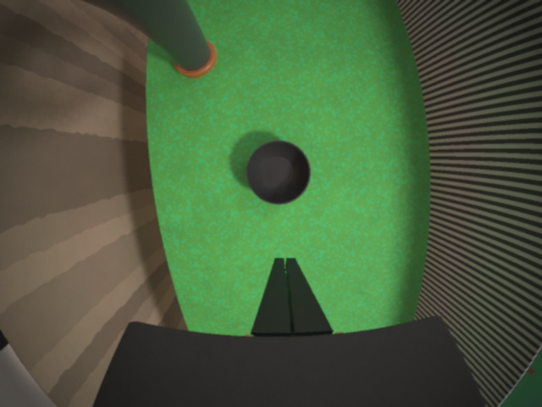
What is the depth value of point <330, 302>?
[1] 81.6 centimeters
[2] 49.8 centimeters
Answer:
[2] 49.8 centimeters
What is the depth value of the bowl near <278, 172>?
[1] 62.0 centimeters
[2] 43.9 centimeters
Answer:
[2] 43.9 centimeters
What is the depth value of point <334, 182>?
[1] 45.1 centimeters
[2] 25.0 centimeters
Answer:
[1] 45.1 centimeters
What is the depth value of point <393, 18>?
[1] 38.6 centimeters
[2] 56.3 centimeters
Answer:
[1] 38.6 centimeters
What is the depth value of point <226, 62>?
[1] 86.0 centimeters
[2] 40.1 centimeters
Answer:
[2] 40.1 centimeters
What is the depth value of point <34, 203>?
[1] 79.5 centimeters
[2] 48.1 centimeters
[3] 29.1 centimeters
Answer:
[3] 29.1 centimeters
